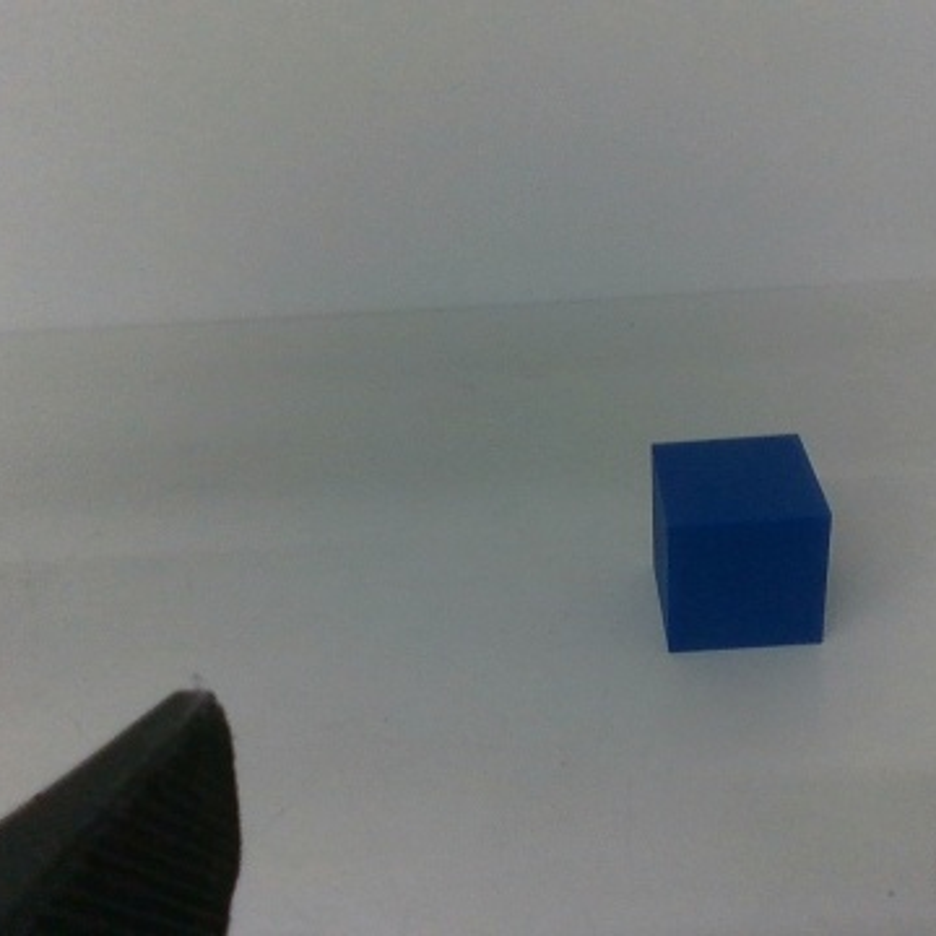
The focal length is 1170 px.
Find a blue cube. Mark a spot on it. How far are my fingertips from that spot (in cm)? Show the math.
Where the fingertips would meet: pixel (585, 791), depth: about 11.9 cm
Blue cube: pixel (742, 510), depth: about 35.9 cm
Forward = object depth - fingertip depth = 35.9 - 11.9 = 24.0 cm
Right of the fingertips: about 6.3 cm
Down from the fingertips: about -2.1 cm
Distance = sqrt(forward^2 + right^2 + down^2) = sqrt(24.0^2 + 6.3^2 + (-2.1)^2) = 24.9 cm
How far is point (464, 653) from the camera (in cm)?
39.0
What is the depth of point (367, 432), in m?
0.527
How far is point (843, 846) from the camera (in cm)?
31.2
